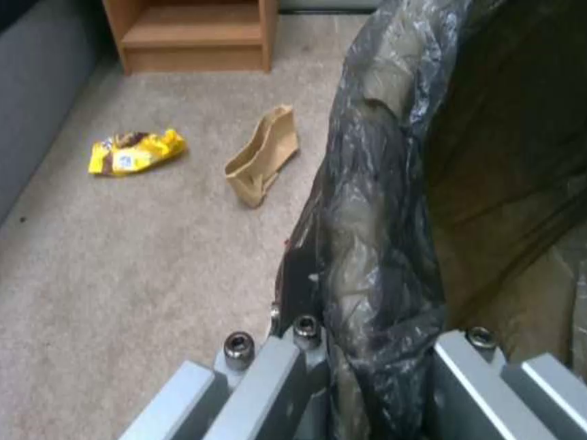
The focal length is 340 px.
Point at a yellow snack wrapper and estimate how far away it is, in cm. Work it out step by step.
Pixel: (127, 154)
Edge pixels: (90, 160), (185, 142)
Apparent size = √((185 - 90)² + (160 - 142)²) = 97 px
Physical size ≈ 19.0 cm
Depth = focal length × physical size / apparent size = 340 × 19.0 / 97 = 66.6 cm
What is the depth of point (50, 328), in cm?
48.2
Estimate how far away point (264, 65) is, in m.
0.866
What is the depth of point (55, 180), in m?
0.664
